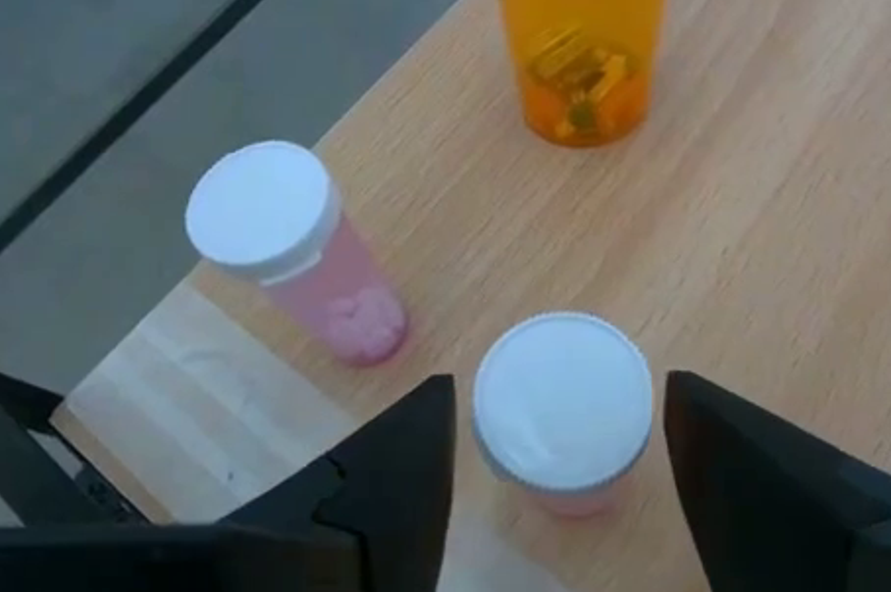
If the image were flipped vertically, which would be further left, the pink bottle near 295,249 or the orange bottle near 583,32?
the pink bottle
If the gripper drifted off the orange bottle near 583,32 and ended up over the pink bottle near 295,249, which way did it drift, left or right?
left
